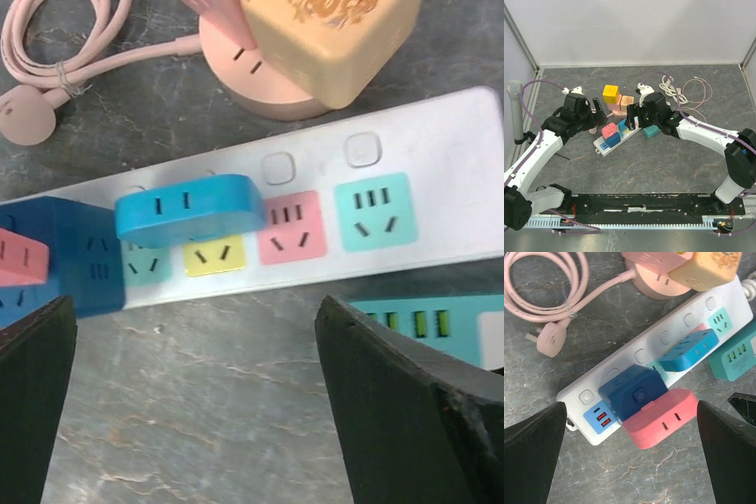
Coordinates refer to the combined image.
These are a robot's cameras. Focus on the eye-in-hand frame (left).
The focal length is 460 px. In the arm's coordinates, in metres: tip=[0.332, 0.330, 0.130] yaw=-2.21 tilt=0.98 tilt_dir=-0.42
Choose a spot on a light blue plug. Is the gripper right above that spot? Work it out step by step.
Light blue plug: pixel (190, 208)
Spot straight below the gripper: (252, 294)
Error right in the picture ≈ -0.013 m
Error up in the picture ≈ 0.038 m
Picture right, in the arm's axes = (cos(yaw), sin(yaw)) = (cos(-2.21), sin(-2.21)) = (-0.597, -0.803)
Picture up, in the arm's axes = (-sin(yaw), cos(yaw)) = (0.803, -0.597)
Move = error right × picture right + error up × picture up = -0.013 × (-0.597, -0.803) + 0.038 × (0.803, -0.597) = (0.038, -0.012) m
Goal = tip + move = (0.332, 0.330) + (0.038, -0.012) = (0.370, 0.318) m
Distance to move = √(0.038² + (-0.012)²) = 0.040 m
Lined up (within 0.02 m)? 0.040 ≥ 0.02, so no
